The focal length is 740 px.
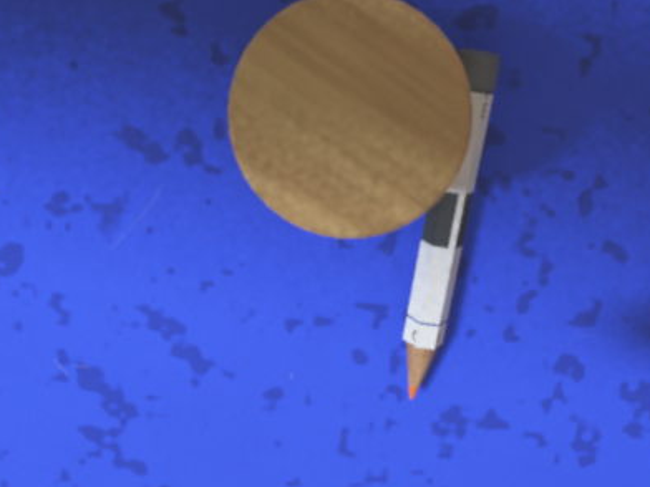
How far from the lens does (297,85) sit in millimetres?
129

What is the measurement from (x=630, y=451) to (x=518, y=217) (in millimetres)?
77

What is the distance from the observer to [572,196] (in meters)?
0.184

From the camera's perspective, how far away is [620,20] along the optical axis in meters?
0.172

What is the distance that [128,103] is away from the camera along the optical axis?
18.2cm

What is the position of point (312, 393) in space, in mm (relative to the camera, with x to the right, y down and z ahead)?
(-3, 41, 202)

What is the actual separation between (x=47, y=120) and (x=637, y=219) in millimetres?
147

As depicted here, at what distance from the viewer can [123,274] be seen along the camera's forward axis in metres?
0.194

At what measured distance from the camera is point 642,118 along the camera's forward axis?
178 millimetres

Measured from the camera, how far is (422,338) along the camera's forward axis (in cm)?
18.6

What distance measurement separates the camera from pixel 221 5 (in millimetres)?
175

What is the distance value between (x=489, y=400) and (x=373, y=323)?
0.039 m

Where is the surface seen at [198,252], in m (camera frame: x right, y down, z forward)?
(-0.032, 0.002, 0.192)
